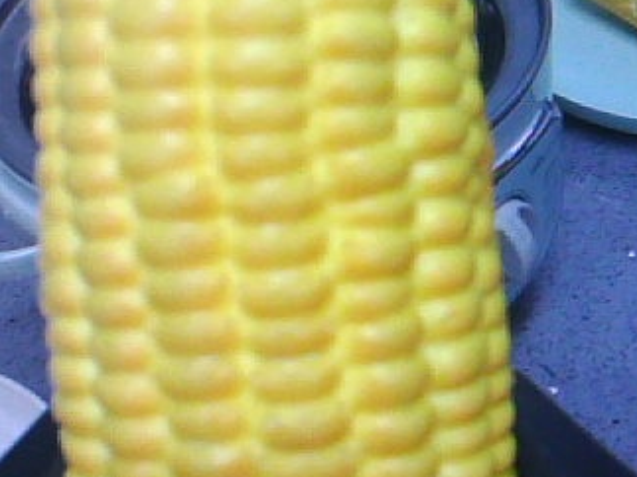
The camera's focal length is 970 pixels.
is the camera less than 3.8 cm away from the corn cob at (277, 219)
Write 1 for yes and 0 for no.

0

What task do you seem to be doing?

I seem to be handling a corn cob near a round metallic container, perhaps to pick it up or place it.

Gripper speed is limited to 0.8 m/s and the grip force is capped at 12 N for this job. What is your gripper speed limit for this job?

0.8 m/s

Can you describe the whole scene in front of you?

A yellow corn cob with rows of plump kernels is very close to the camera and blocks much of the view. Behind it is a shiny, round, metallic-looking container on a dark bluish, speckled surface. Part of a light blue round item shows at the top right, and the edge of a pale object shows at the lower left.

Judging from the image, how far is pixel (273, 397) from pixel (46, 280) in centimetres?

2.7

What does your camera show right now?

A yellow corn cob fills the middle of the view, with a shiny round metallic container behind it on a dark bluish speckled surface.

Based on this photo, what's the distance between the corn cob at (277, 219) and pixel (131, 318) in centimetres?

1.7

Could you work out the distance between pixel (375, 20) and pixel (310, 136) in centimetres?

1.2

